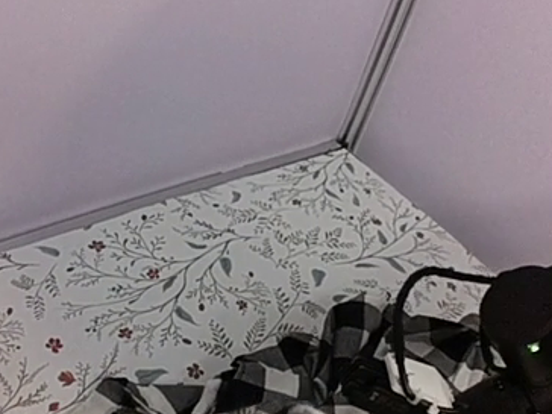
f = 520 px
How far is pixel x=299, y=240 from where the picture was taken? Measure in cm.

68.8 cm.

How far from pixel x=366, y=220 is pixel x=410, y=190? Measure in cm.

19.0 cm.

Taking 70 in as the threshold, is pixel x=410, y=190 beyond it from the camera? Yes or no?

No.

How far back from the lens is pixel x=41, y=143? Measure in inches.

20.1 in.

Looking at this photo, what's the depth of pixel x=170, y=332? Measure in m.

0.517 m.

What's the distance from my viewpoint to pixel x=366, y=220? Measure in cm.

76.6 cm.

